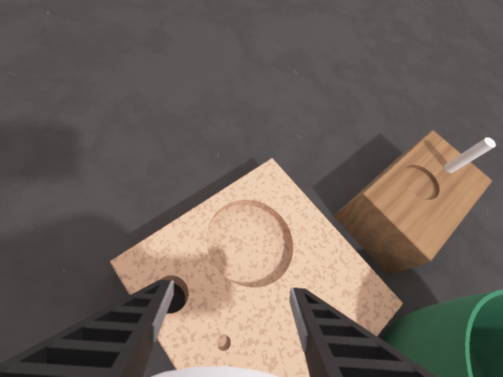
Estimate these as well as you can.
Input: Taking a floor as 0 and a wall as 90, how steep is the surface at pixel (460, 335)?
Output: about 90°
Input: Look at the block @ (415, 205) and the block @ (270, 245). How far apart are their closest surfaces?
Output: about 2.0 centimetres
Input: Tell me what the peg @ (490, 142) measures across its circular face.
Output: about 0.7 centimetres
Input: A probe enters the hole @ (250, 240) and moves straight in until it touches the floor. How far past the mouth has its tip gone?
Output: about 0.7 centimetres
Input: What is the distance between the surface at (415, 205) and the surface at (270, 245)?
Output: about 9.1 centimetres
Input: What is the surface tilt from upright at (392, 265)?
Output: about 0°
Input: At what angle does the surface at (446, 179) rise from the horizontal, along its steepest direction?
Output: about 0°
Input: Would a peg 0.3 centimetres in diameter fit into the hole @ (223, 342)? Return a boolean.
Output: true
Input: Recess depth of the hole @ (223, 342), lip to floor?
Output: about 0.4 centimetres
